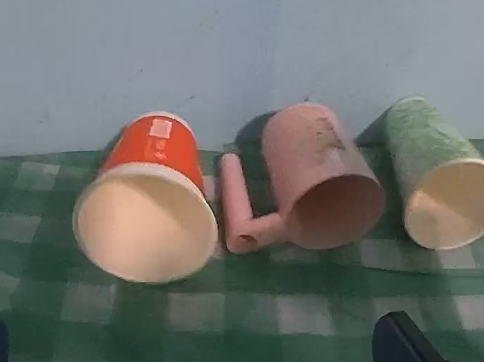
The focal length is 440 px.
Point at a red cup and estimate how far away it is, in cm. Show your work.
Pixel: (151, 178)
Edges: (72, 220), (203, 187)
Size in pixels = √((203 − 72)² + (220 − 187)²) = 135 px
Real size ≈ 8.1 cm
Distance = focal length × real size / size in pixels = 440 × 8.1 / 135 = 26.4 cm
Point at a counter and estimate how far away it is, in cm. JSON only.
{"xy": [191, 345], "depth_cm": 25.0}
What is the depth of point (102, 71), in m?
0.34
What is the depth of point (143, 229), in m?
0.28
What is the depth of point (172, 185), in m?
0.25
